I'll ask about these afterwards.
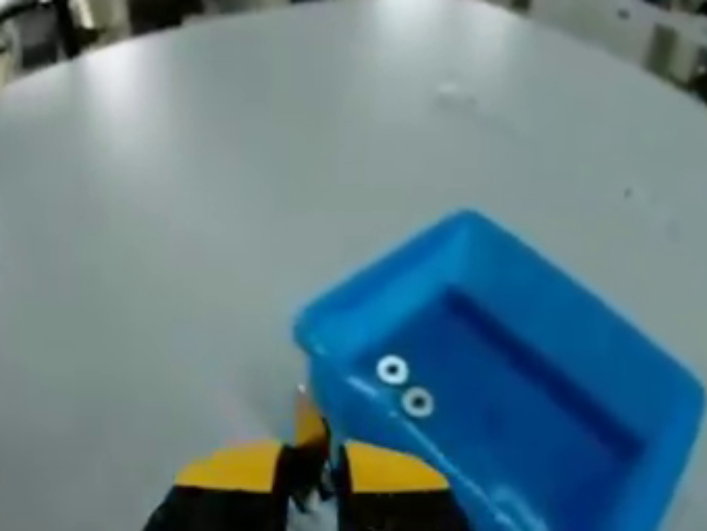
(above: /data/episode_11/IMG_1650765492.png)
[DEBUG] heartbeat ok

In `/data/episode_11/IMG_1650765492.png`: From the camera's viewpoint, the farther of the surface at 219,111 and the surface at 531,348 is the surface at 219,111.
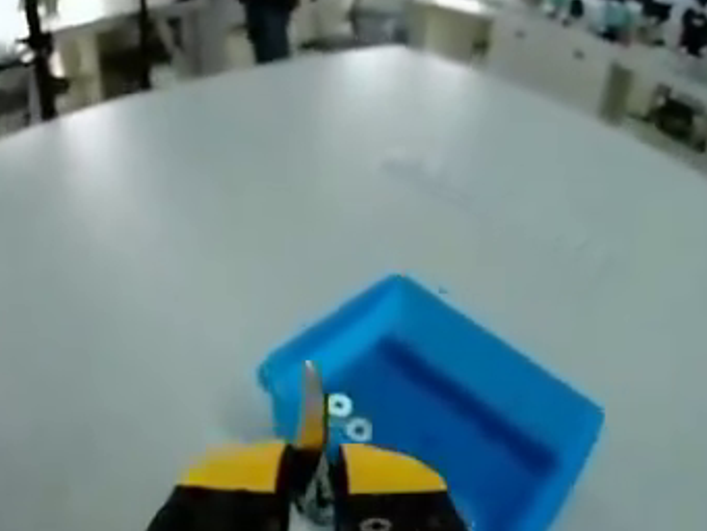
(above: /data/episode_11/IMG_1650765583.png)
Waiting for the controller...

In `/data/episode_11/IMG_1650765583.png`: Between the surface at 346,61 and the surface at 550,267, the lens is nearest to the surface at 550,267.
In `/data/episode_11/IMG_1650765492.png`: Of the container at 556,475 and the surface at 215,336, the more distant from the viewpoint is the surface at 215,336.
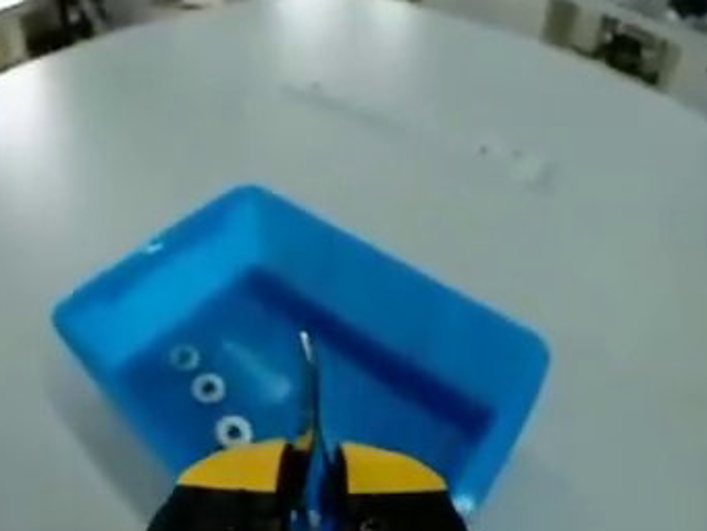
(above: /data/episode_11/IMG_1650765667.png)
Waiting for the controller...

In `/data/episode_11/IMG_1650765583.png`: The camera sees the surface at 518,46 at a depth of 217 cm.
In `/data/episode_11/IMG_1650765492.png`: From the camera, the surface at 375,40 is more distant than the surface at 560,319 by 38 cm.
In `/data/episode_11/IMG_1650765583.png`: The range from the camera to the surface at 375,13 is 225 cm.
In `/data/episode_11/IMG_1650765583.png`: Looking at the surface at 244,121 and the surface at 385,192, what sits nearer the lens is the surface at 385,192.
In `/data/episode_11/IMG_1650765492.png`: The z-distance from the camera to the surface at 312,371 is 18 cm.
